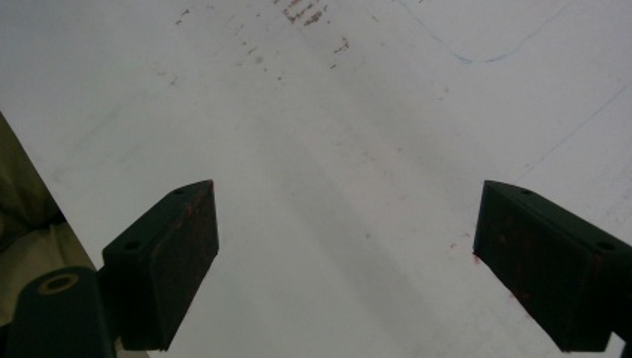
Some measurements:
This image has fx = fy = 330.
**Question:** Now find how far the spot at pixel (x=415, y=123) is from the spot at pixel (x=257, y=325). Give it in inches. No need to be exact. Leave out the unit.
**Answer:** 8

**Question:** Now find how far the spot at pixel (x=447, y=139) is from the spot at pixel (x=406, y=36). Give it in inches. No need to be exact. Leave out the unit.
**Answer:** 4

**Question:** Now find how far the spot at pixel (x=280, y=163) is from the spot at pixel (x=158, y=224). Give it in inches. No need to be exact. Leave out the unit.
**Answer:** 8

